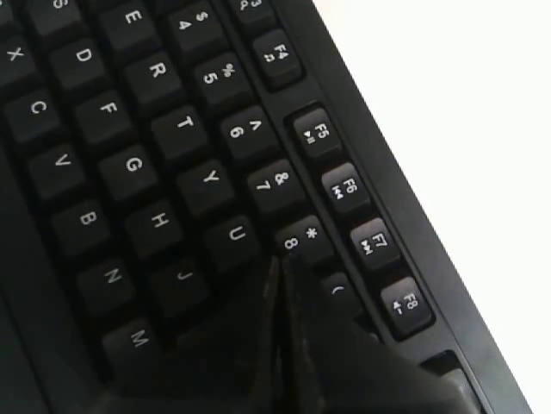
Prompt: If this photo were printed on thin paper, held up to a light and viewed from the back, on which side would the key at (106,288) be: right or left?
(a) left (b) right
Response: (b) right

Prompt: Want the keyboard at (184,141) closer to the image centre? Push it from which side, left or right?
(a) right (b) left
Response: (b) left

